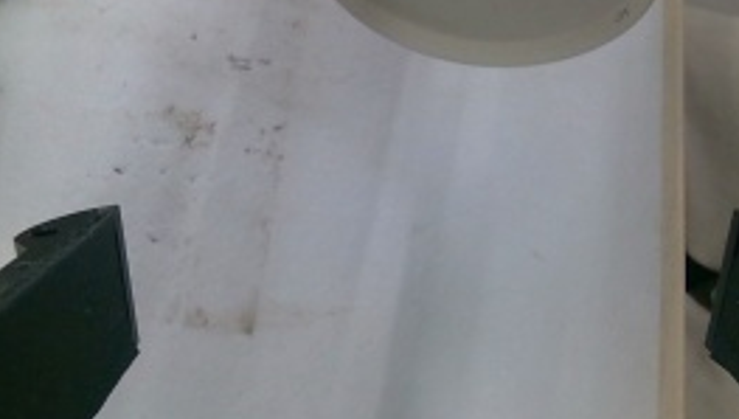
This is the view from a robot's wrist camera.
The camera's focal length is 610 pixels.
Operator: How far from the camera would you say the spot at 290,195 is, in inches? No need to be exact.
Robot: 9
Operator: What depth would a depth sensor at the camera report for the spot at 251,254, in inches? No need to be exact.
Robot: 8
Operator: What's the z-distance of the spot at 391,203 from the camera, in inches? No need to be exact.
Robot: 9
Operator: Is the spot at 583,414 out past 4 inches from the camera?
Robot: Yes
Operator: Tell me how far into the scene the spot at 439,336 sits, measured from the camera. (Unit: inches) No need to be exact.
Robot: 8
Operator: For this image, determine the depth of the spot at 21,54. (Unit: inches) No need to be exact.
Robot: 9
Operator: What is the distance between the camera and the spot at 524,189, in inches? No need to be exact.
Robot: 9
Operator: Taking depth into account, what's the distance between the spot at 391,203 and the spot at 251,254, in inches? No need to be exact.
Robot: 2
